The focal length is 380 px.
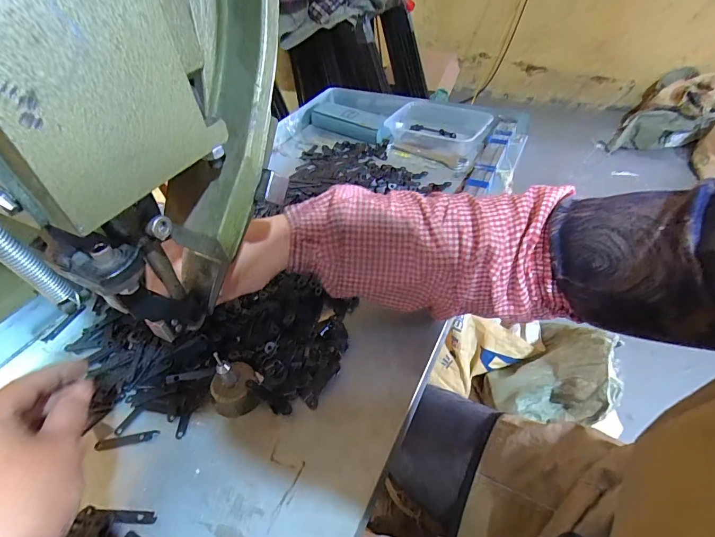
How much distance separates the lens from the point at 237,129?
0.737 feet

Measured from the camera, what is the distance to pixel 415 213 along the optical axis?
1.074 ft

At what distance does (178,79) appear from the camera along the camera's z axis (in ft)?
0.580

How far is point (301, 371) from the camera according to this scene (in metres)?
0.361

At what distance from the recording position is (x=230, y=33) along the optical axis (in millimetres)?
216

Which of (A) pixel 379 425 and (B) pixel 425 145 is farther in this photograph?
(B) pixel 425 145

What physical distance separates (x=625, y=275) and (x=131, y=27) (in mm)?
304

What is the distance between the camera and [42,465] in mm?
201

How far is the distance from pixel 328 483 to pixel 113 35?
0.305 m

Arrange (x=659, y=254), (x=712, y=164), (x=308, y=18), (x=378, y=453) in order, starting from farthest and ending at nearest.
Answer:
(x=712, y=164) > (x=308, y=18) > (x=378, y=453) > (x=659, y=254)

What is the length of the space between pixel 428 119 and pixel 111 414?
2.144ft

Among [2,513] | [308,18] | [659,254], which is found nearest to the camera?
[2,513]

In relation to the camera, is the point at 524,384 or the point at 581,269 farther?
the point at 524,384

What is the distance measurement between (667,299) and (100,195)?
0.318 meters

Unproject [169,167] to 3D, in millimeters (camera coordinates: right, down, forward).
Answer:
(-90, -48, 183)

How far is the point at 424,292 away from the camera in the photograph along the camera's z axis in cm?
33.2

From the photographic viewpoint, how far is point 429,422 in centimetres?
52.6

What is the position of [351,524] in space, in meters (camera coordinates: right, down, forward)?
(-0.004, 0.185, 0.276)

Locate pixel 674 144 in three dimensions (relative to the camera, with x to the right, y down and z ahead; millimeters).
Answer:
(1735, -677, 2081)

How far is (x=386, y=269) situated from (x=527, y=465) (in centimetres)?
32.3

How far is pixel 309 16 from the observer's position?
127.8cm

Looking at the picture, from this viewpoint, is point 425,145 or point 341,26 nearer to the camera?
point 425,145

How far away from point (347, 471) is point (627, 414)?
119.9cm
